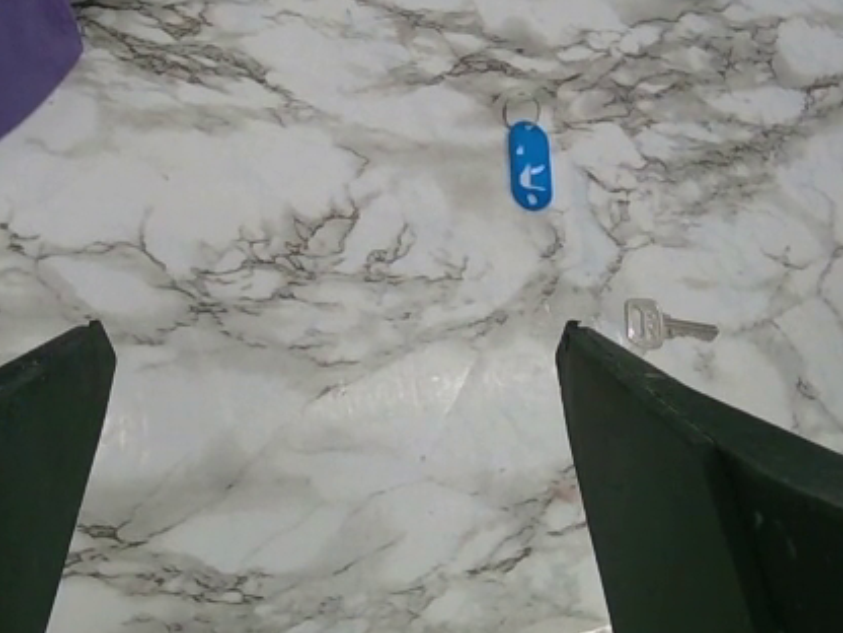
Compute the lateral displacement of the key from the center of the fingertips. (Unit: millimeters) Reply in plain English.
Roughly 155 millimeters to the right.
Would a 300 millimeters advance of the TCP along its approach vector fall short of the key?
No
